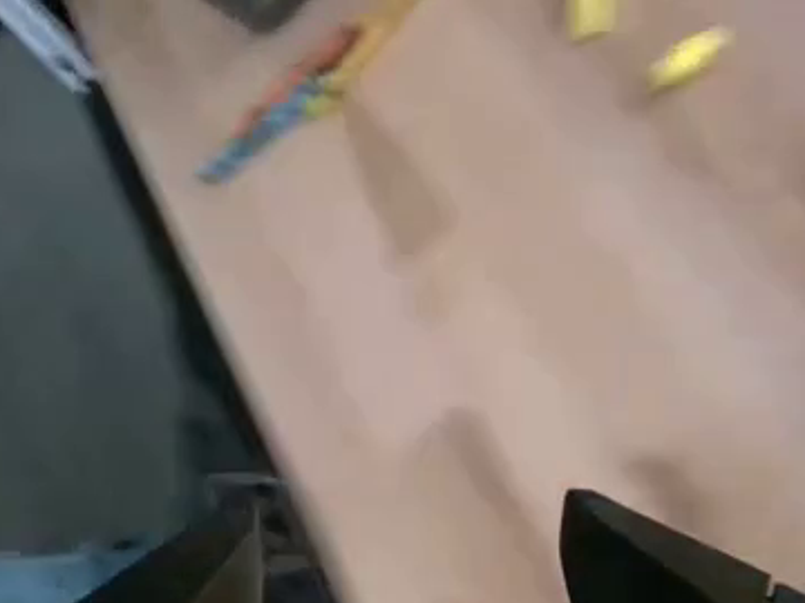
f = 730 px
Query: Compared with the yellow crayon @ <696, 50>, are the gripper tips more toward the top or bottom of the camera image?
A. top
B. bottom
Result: B. bottom
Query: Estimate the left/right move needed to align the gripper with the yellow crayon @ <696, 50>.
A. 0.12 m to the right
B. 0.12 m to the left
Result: A. 0.12 m to the right
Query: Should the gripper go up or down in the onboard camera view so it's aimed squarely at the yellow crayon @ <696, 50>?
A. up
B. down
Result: A. up
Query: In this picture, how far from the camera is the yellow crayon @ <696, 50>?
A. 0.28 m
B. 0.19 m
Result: A. 0.28 m
